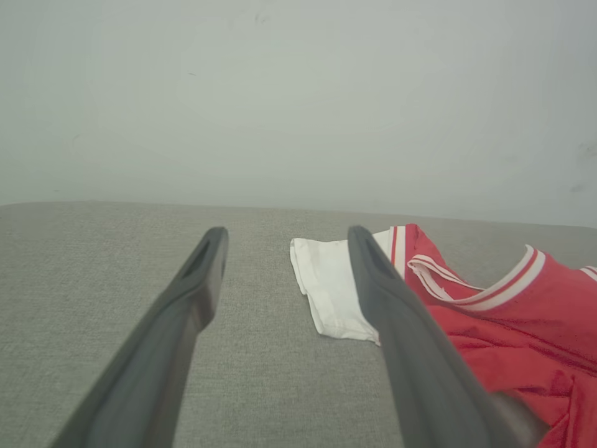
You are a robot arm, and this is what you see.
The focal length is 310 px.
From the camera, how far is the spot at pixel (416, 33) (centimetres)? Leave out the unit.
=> 49.0
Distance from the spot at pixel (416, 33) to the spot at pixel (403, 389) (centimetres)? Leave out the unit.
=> 58.1
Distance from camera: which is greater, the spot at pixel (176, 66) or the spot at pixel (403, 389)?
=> spot at pixel (176, 66)
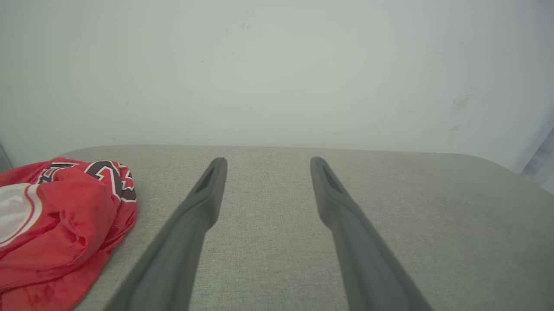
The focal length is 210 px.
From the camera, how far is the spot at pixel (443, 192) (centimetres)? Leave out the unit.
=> 37.8
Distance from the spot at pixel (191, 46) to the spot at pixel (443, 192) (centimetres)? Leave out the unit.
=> 63.2
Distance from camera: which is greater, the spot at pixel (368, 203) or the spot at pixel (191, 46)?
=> spot at pixel (191, 46)
